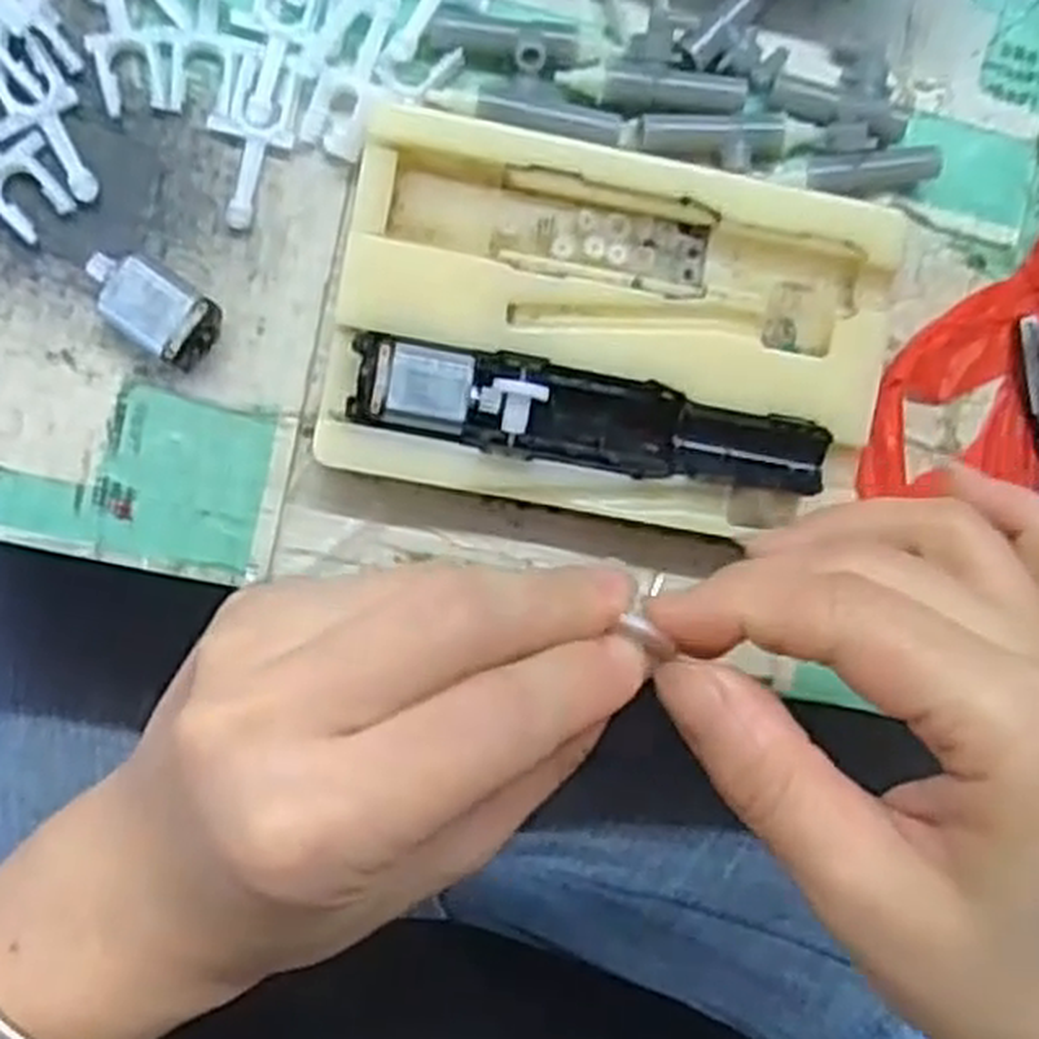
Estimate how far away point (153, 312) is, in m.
0.26
